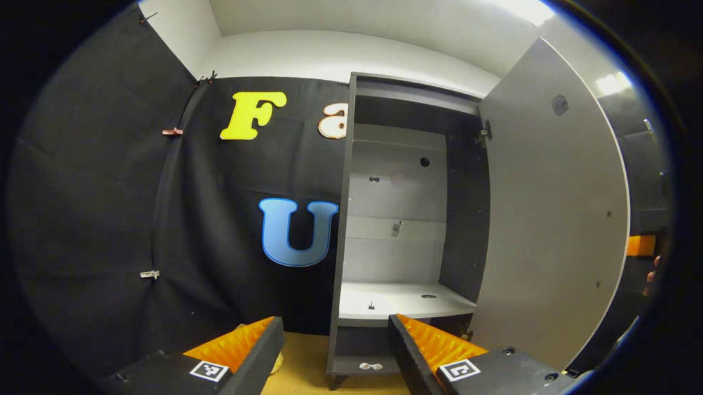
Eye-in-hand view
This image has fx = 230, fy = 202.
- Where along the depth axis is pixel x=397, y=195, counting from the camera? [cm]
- Around 74.0 centimeters.
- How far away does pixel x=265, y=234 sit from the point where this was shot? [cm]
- About 81.1 centimeters.
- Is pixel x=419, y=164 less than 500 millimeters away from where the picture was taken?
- no
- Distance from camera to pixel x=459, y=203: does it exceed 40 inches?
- no
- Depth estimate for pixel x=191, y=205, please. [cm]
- Roughly 76.1 centimeters from the viewpoint.
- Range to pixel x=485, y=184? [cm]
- Around 50.5 centimeters.
